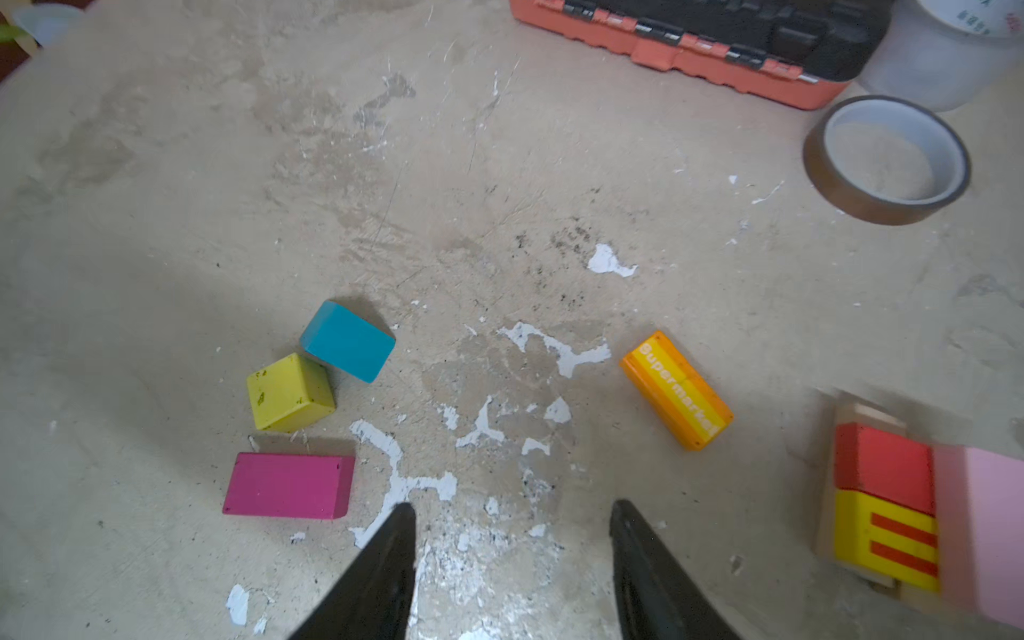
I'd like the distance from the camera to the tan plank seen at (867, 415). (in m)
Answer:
0.187 metres
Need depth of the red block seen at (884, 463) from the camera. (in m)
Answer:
0.166 metres
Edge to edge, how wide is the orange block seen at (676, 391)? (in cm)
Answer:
3.1 centimetres
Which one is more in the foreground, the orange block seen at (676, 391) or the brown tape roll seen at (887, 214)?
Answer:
the orange block
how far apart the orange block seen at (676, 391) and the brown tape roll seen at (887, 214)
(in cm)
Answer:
18.6 centimetres
